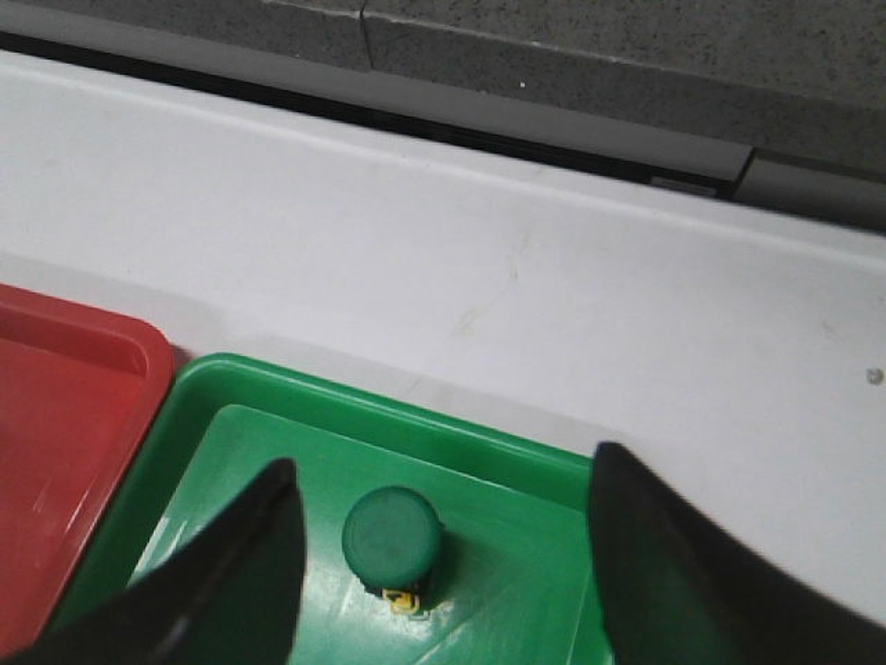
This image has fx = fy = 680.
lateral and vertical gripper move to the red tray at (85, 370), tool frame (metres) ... 0.206 to the left, then 0.095 down
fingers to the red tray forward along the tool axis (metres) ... 0.255
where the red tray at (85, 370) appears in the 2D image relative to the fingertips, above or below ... above
